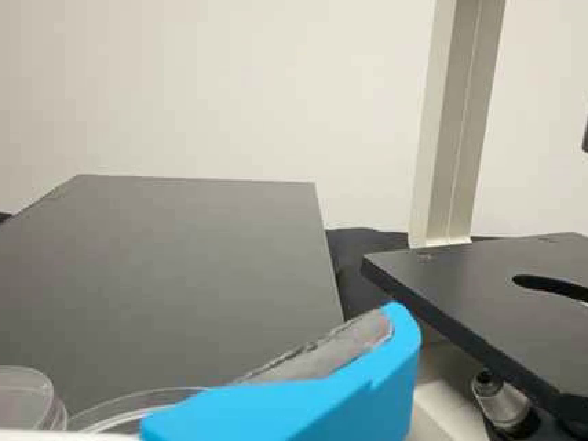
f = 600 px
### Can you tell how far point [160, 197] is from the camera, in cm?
55.9 cm

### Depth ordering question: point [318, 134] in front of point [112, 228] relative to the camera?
nope

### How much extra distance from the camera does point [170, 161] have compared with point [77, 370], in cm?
72.3 cm

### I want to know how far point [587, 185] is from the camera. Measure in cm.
96.3 cm

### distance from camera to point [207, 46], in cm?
94.7 cm

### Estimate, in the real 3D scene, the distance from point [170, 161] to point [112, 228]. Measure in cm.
54.0 cm

